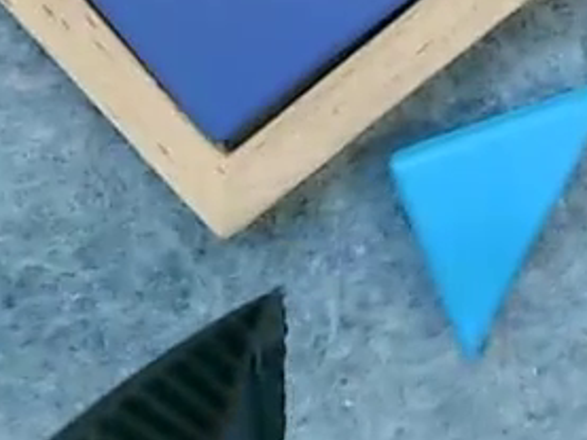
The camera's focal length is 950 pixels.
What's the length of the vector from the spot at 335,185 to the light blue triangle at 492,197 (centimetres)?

Straight line: 2.5 cm.

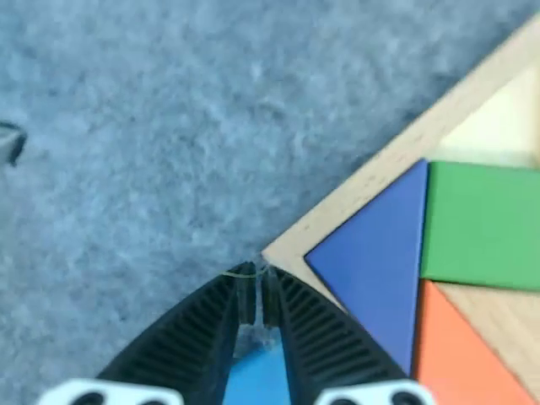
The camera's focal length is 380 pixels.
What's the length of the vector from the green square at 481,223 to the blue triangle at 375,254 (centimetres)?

Straight line: 3.2 cm.

